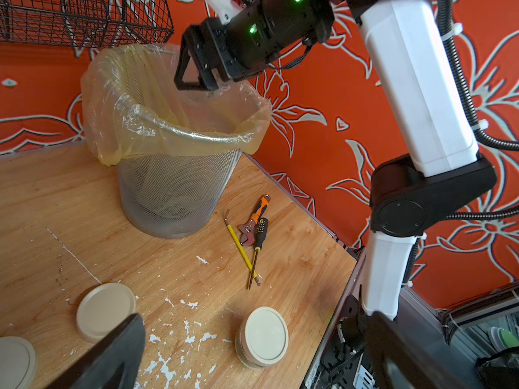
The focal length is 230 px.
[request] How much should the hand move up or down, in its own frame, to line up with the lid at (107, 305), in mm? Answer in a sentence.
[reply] The up/down move of the end effector in its own frame that lines it up with the lid at (107, 305) is 228 millimeters down.
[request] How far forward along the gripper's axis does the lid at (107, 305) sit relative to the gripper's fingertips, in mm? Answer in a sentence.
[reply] Projected onto the approach axis, the distance from the fingertips to the lid at (107, 305) comes to 192 millimeters.
